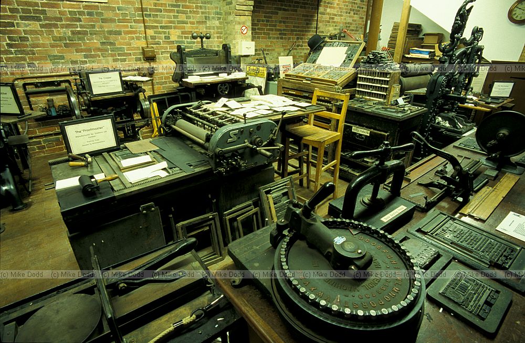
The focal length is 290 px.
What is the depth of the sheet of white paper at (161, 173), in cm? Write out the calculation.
Edge pixels: (151, 173), (168, 174)
Actual span ~ 12.1 cm
Apparent span = sqrt((168 - 151)**2 + (174 - 173)**2) = 17 px
Distance from the camera = focal length * actual span / apparent span = 290 * 12.1 / 17 = 206.4 cm
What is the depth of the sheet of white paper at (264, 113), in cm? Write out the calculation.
Edge pixels: (253, 111), (272, 111)
Actual span ~ 17.3 cm
Apparent span = 272 - 253 = 19 px
Distance from the camera = focal length * actual span / apparent span = 290 * 17.3 / 19 = 264.1 cm
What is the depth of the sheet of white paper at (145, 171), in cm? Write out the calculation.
Edge pixels: (124, 177), (167, 165)
Actual span ~ 30.5 cm
Apparent span = sqrt((167 - 124)**2 + (177 - 165)**2) = 45 px
Distance from the camera = focal length * actual span / apparent span = 290 * 30.5 / 45 = 196.6 cm
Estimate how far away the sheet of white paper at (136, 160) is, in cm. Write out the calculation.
Edge pixels: (120, 164), (151, 158)
Actual span ~ 23.3 cm
Apparent span = sqrt((151 - 120)**2 + (164 - 158)**2) = 32 px
Distance from the camera = focal length * actual span / apparent span = 290 * 23.3 / 32 = 211.2 cm
